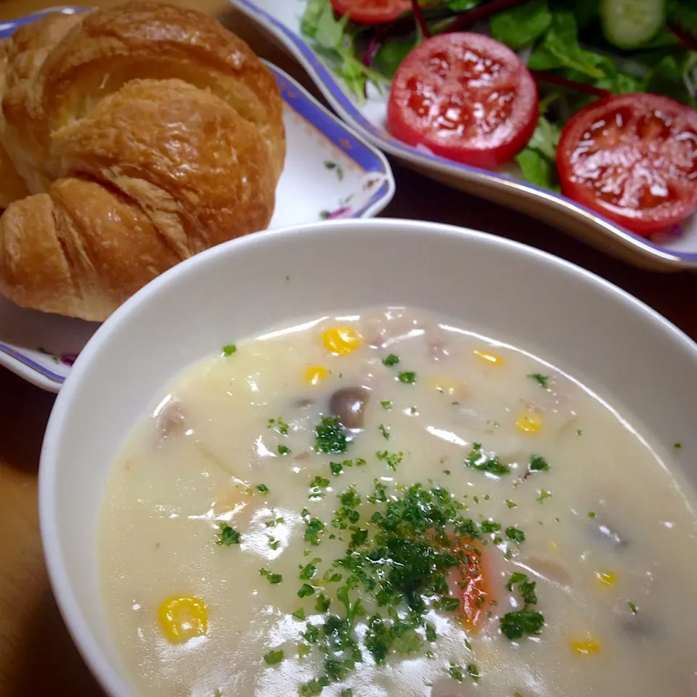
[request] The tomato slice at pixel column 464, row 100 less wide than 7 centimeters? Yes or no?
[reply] Yes
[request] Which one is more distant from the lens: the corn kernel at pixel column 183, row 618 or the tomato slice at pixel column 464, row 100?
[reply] tomato slice
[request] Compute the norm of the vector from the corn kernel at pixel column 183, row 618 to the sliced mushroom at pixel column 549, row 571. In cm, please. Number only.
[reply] 7.8
